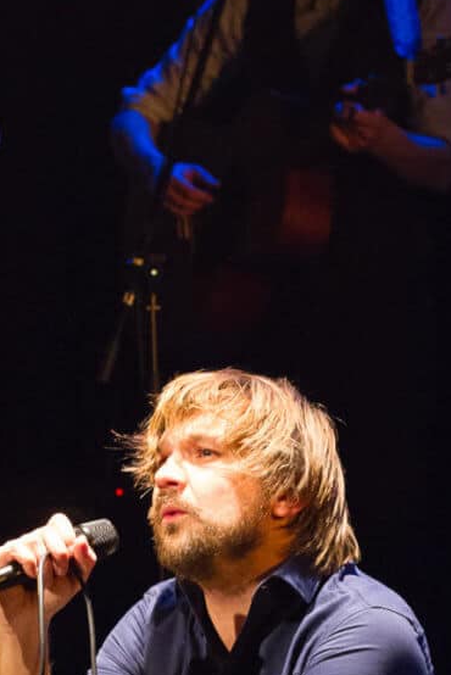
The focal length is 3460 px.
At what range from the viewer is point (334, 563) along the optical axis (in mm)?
5537

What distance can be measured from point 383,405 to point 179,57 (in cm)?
139

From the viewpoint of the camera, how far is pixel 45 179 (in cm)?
1033

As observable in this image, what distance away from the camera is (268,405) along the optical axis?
567 cm

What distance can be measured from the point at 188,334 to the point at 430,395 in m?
0.80

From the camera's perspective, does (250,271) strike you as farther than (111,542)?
Yes

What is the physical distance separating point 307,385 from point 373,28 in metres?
0.97

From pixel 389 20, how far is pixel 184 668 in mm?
3996

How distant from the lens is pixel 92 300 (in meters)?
10.0

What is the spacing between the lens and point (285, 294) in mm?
9229

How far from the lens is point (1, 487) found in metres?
10.0

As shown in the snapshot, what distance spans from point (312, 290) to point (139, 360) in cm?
51

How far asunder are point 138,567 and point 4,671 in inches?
165

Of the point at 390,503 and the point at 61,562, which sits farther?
the point at 390,503

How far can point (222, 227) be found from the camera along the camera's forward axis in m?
9.36

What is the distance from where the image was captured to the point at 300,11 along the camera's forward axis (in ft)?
31.1

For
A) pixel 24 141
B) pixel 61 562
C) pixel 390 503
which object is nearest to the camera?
pixel 61 562

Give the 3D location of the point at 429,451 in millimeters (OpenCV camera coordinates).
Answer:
(523, 292, 8868)

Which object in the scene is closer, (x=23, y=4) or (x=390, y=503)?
(x=390, y=503)

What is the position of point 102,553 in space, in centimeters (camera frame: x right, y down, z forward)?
(-18, 31, 495)

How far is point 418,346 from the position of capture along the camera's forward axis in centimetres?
897

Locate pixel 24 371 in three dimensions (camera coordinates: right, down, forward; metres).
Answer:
(-0.59, 0.10, 10.15)

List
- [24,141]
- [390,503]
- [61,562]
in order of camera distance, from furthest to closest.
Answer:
[24,141]
[390,503]
[61,562]
